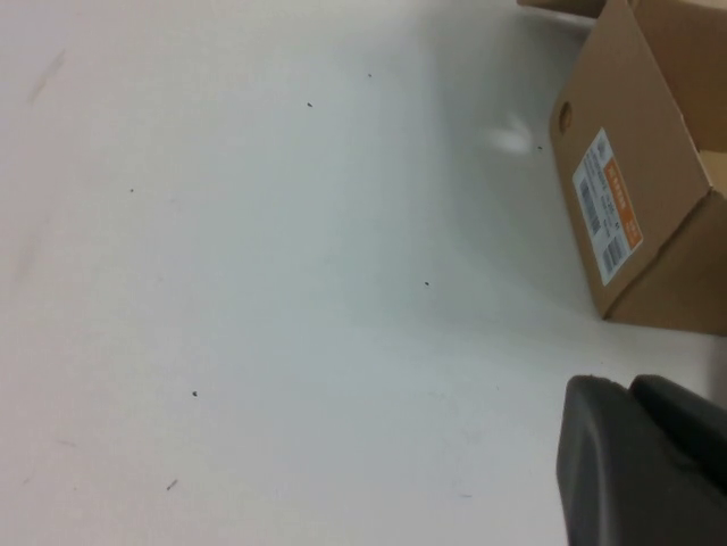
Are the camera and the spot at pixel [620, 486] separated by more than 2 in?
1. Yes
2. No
1.
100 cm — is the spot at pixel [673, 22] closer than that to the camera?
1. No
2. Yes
2.
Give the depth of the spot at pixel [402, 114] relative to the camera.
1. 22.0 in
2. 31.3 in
1.
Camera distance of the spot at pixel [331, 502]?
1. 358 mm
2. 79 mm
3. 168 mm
1.
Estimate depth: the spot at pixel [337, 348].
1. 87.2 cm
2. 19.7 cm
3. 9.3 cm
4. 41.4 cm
4.
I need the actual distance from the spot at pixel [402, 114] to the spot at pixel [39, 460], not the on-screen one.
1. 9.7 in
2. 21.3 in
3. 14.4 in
3.
